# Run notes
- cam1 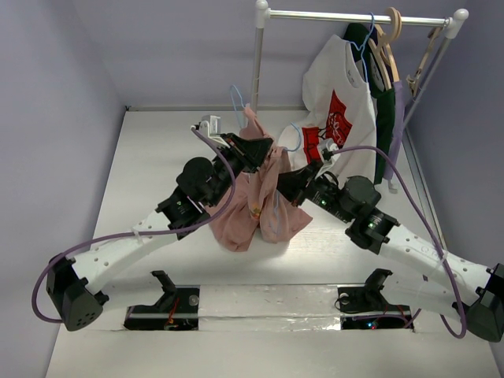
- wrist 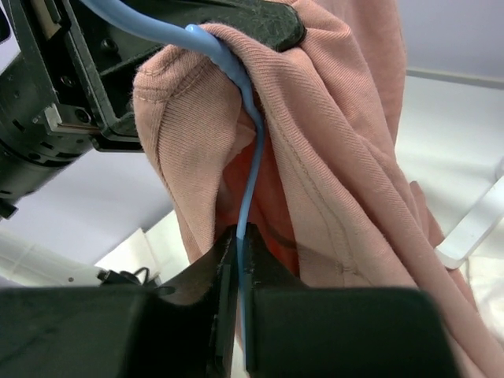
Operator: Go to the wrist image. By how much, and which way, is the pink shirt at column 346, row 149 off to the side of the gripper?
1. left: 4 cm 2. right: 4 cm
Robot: 2
